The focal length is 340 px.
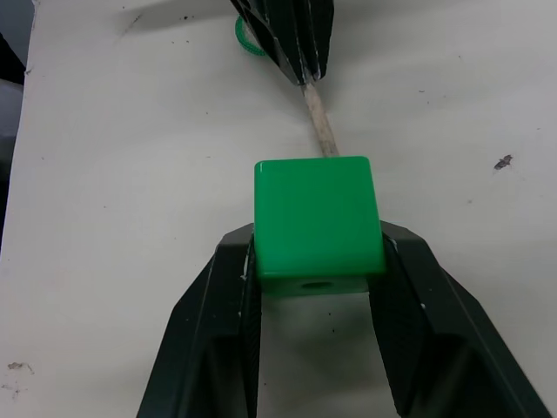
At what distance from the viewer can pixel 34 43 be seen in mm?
142

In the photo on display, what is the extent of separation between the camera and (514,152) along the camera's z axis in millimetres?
110

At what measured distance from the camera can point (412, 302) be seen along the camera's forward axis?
0.204ft

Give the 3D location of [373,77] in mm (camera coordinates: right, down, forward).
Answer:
(35, -47, 124)

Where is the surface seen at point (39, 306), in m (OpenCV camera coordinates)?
(-0.070, 0.030, 0.100)

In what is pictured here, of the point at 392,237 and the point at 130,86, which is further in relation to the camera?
the point at 130,86

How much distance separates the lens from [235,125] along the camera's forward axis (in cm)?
11.9

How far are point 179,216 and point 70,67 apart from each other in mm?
84

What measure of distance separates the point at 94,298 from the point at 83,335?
10mm

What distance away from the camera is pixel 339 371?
87 mm

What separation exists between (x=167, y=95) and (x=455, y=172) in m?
0.104

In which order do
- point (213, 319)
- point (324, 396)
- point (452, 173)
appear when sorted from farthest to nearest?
1. point (452, 173)
2. point (324, 396)
3. point (213, 319)

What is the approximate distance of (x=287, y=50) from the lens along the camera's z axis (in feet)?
0.328

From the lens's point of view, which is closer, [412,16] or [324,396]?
[324,396]

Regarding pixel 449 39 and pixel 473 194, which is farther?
pixel 449 39

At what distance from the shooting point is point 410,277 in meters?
0.065

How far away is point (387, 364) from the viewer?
76 mm

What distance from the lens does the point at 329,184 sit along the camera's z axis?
3.09 inches

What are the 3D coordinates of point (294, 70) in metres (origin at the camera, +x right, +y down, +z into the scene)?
(0.005, -0.040, 0.102)

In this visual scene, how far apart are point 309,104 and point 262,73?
31mm

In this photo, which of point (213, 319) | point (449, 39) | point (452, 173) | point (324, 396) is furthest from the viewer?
point (449, 39)

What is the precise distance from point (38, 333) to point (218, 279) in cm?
6.8
